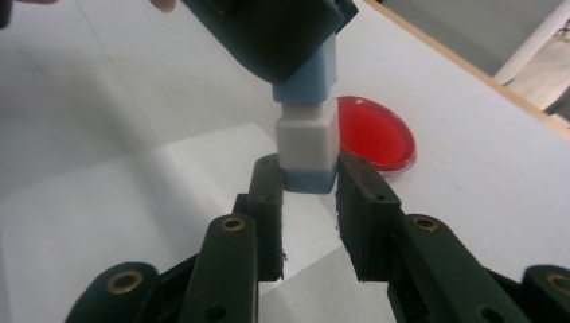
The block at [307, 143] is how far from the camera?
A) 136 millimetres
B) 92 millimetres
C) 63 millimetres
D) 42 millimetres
B
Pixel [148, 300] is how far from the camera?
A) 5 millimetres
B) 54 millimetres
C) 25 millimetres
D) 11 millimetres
B
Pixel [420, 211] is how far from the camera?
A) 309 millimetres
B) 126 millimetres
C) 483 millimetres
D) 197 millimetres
D
